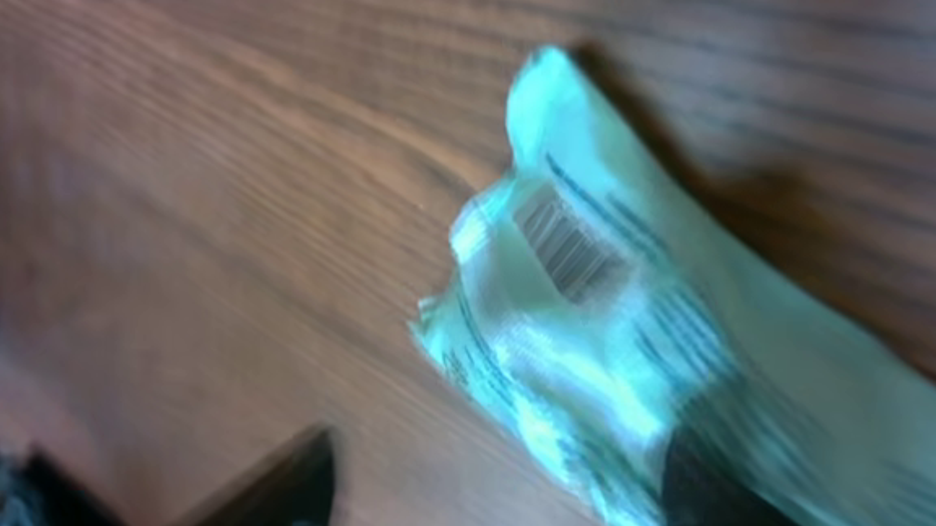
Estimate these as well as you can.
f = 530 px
The gripper is lined up with the green packet at column 615, row 328 once it moves two centimetres right and two centimetres up.
Along the camera's viewing axis, the green packet at column 615, row 328 is nine centimetres out.
